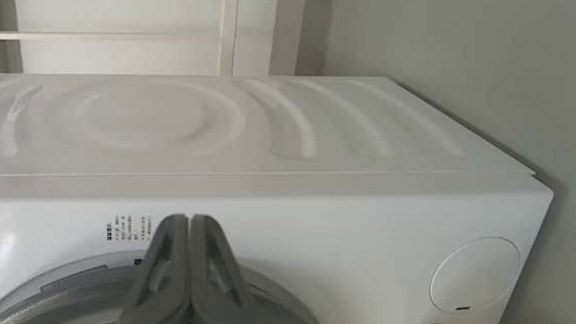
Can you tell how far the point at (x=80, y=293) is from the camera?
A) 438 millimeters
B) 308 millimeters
A
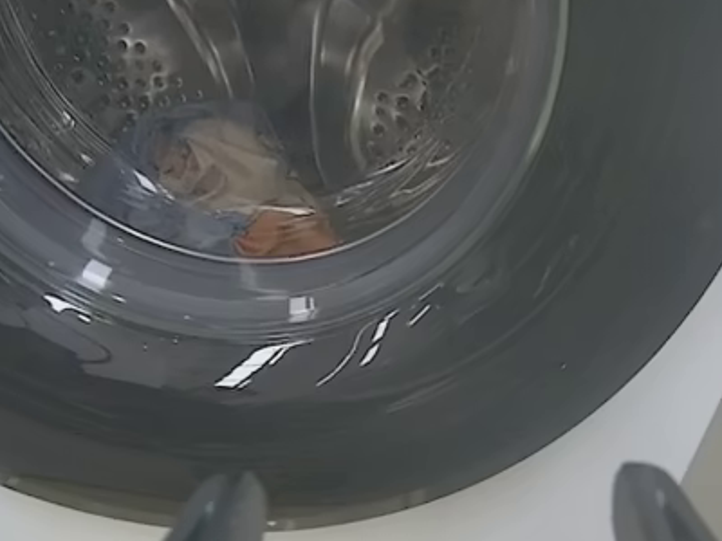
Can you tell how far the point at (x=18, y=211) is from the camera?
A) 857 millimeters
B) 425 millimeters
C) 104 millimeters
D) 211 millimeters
B
